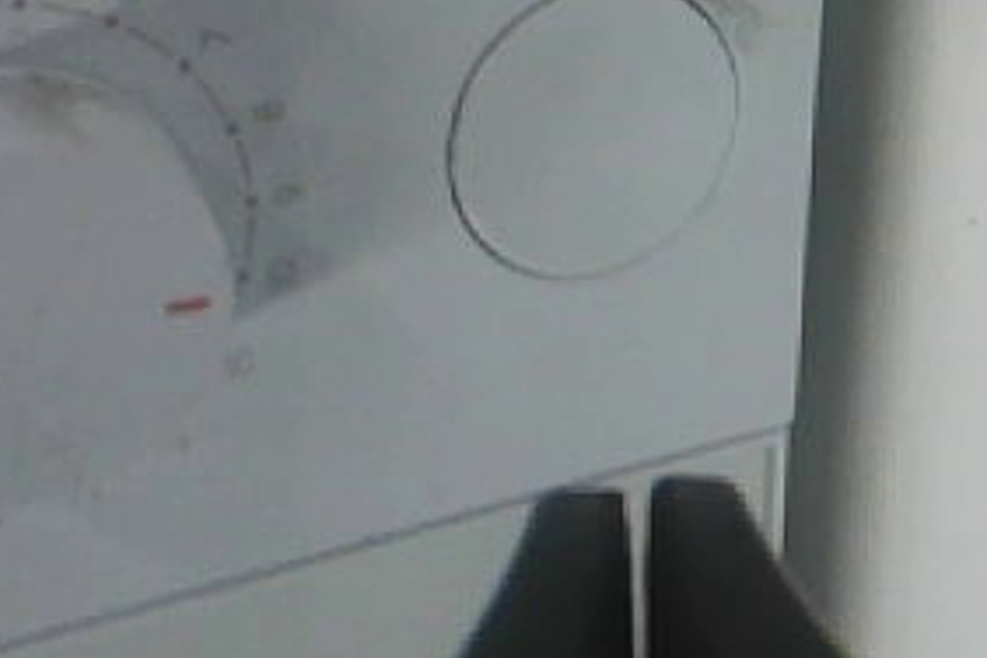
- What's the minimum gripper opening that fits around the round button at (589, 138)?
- 34 mm.
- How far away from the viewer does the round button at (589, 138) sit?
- 190 mm.
